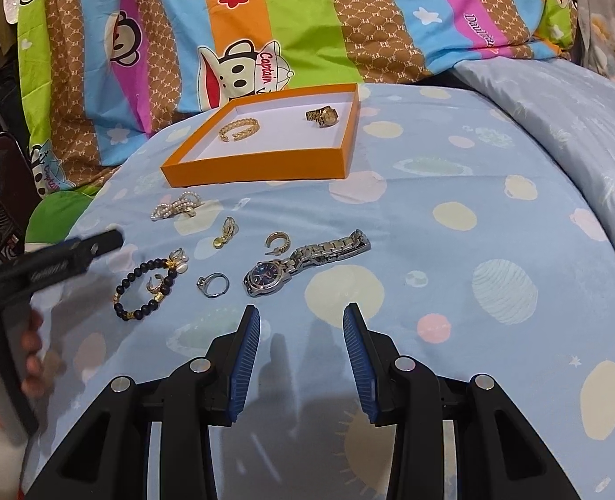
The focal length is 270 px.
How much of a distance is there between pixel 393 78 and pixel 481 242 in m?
0.437

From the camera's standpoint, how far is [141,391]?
66mm

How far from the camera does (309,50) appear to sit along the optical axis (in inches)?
18.19

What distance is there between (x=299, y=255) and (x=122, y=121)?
2.235 ft

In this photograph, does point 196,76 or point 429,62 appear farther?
point 196,76

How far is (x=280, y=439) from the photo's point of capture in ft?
0.373

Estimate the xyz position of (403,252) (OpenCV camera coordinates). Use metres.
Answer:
(0.063, 0.002, 0.173)

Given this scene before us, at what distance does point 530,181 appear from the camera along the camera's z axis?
0.190 metres

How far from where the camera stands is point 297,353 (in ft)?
0.473

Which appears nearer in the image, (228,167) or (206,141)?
(228,167)

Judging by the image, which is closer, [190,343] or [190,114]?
[190,343]

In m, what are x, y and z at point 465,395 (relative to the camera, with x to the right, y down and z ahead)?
(0.050, 0.045, 0.066)

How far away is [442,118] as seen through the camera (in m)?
0.288

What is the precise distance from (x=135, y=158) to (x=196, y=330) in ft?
1.353

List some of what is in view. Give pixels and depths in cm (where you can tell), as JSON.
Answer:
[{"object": "gold chain bracelet", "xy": [238, 127]}, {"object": "shallow orange cardboard tray", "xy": [255, 167], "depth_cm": 24.4}, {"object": "pale blue planet-print sheet", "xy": [453, 258], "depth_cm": 16.1}, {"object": "black-and-gold beaded bracelet", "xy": [145, 287]}, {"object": "gold watch", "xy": [322, 115], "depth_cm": 30.7}, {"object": "pearl strand", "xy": [176, 208]}]

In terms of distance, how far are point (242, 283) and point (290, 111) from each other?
29.4cm

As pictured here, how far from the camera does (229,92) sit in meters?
0.490

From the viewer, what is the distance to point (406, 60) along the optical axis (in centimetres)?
39.5
